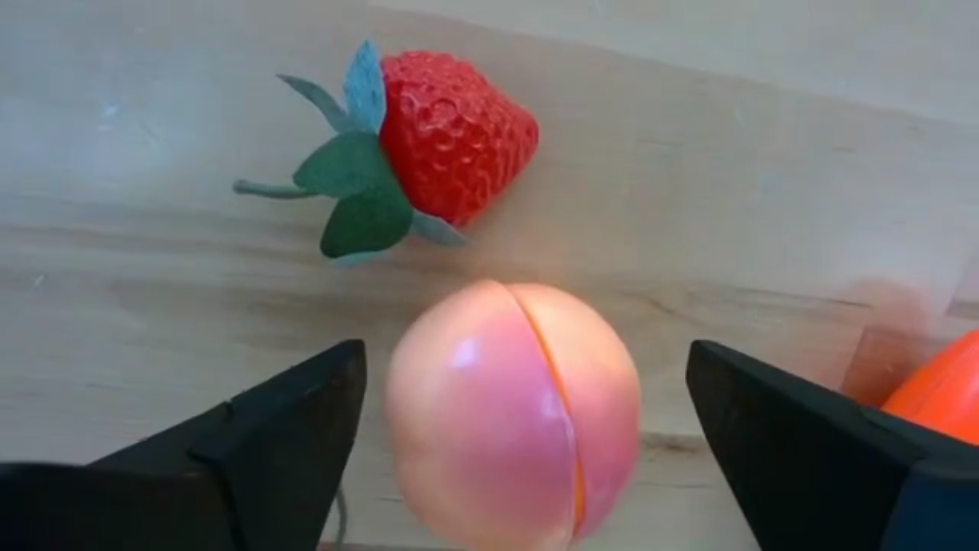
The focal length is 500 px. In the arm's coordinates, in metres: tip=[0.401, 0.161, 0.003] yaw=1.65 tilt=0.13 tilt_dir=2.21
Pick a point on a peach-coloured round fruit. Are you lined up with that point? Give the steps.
Peach-coloured round fruit: at (511, 392)
Spot straight below the gripper: (539, 366)
Offset right in the picture: about -0.010 m
Offset up in the picture: about 0.006 m (measured in the arm's xy plane; from this camera angle, the point appears below the landing spot)
Picture right, in the arm's axes = (cos(yaw), sin(yaw)) = (cos(1.65), sin(1.65)) = (-0.079, 0.997)
Picture up, in the arm's axes = (-sin(yaw), cos(yaw)) = (-0.997, -0.079)
Move = offset right * picture right + offset up * picture up = -0.010 * (-0.079, 0.997) + 0.006 * (-0.997, -0.079) = (-0.005, -0.010) m
Target = tip + move = (0.401, 0.161) + (-0.005, -0.010) = (0.396, 0.151) m
Length of the move = sqrt((-0.005)^2 + (-0.010)^2) = 0.011 m
Lined up (within 0.02 m)? 0.011 < 0.02, so yes
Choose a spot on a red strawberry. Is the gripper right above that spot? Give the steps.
Red strawberry: at (456, 132)
Spot straight below the gripper: (539, 366)
Offset right in the picture: about -0.017 m
Offset up in the picture: about 0.050 m
Picture right, in the arm's axes = (cos(yaw), sin(yaw)) = (cos(1.65), sin(1.65)) = (-0.079, 0.997)
Picture up, in the arm's axes = (-sin(yaw), cos(yaw)) = (-0.997, -0.079)
Move = offset right * picture right + offset up * picture up = -0.017 * (-0.079, 0.997) + 0.050 * (-0.997, -0.079) = (-0.049, -0.021) m
Target = tip + move = (0.401, 0.161) + (-0.049, -0.021) = (0.352, 0.140) m
Length of the move = sqrt((-0.049)^2 + (-0.021)^2) = 0.053 m
Lined up (within 0.02 m)? 0.053 >= 0.02, so no
